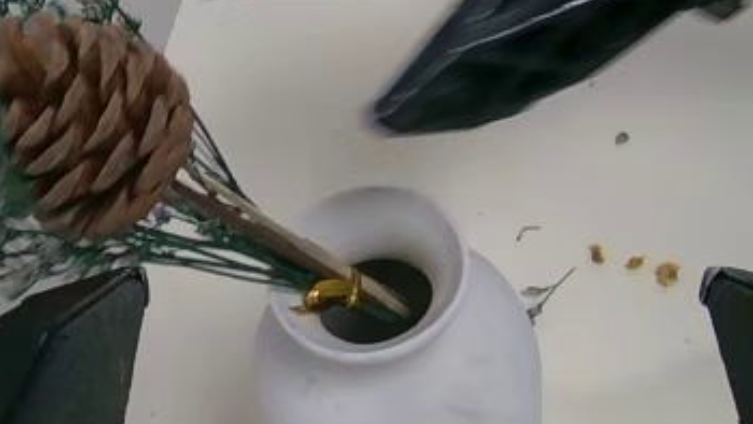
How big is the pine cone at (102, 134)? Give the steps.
Actual span ≈ 3.1 cm
Edges: (67, 21), (131, 224)
Apparent span = √((131 - 67)² + (224 - 21)²) = 213 px
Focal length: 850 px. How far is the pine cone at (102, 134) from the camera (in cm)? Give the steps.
Distance from the camera = focal length · actual span / apparent span = 850 · 3.1 / 213 = 12.4 cm
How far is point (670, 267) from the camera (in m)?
0.309
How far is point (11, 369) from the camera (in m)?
0.072
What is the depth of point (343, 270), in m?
0.186
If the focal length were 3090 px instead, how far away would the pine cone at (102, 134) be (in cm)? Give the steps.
Distance from the camera = focal length · actual span / apparent span = 3090 · 3.1 / 213 = 45.0 cm
